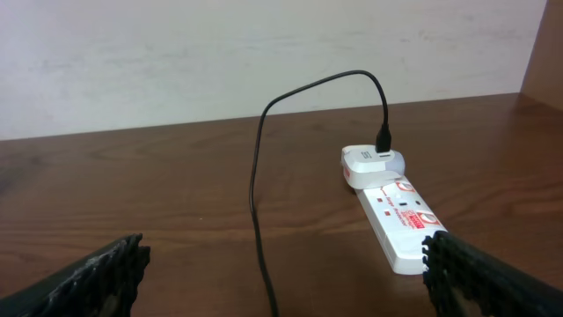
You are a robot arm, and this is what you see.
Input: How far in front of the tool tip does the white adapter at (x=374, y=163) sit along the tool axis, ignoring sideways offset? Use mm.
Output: 226 mm
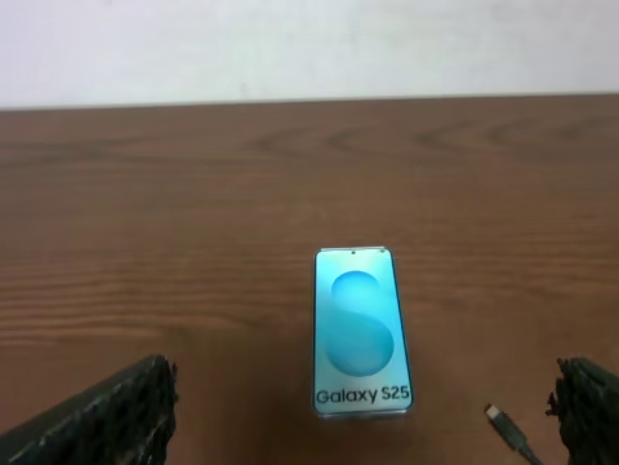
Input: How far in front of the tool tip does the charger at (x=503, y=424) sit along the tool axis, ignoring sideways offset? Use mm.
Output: 124 mm
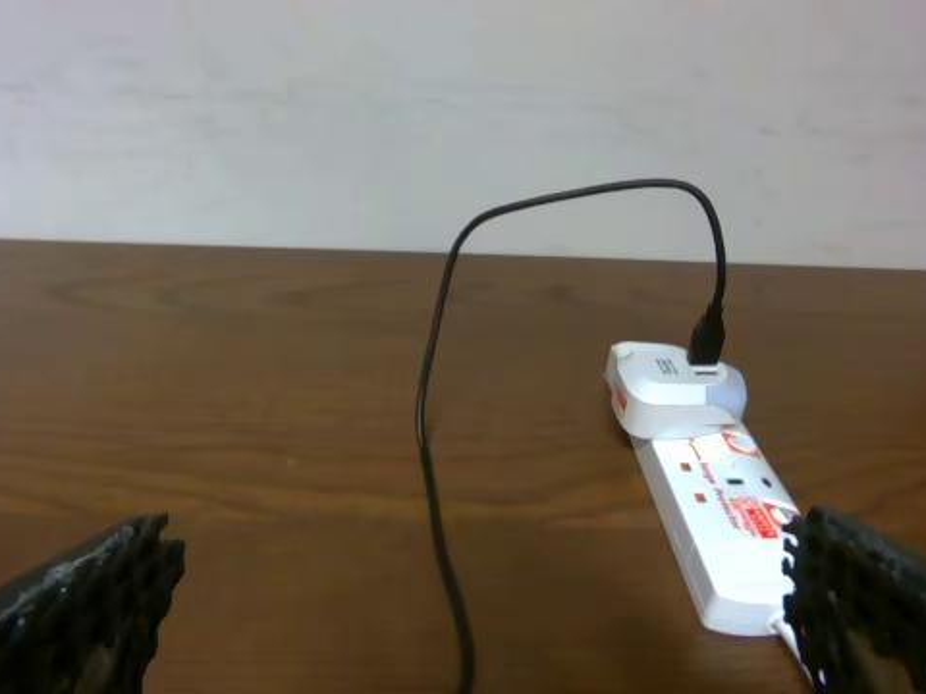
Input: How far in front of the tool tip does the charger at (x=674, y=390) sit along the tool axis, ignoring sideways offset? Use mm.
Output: 225 mm
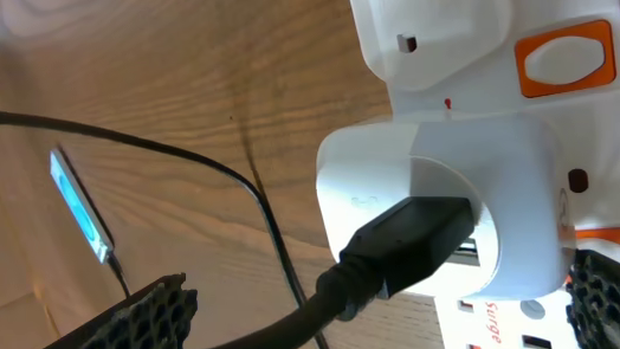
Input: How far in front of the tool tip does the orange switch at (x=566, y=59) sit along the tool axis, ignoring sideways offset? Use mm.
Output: 25 mm
